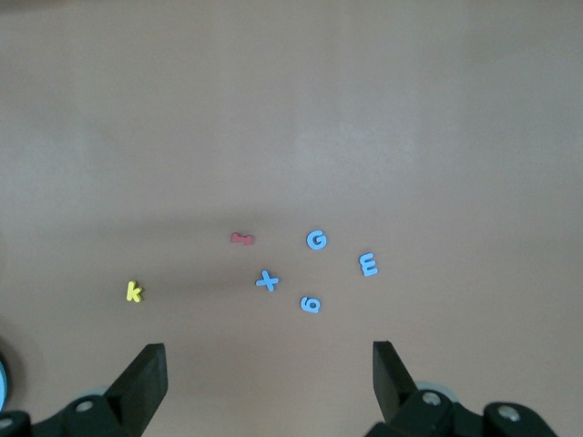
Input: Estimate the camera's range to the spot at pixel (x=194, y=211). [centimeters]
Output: Approximately 59.1 cm.
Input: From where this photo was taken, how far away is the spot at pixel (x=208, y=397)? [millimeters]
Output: It's roughly 626 mm from the lens.
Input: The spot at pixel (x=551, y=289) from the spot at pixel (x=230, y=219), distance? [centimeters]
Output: roughly 57.1 cm
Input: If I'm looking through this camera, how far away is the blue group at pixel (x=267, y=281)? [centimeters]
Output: The blue group at pixel (x=267, y=281) sits about 60.0 cm away.
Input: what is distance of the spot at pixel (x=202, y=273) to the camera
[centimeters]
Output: Depth: 60.2 cm.
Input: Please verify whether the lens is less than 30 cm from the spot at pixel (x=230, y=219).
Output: No
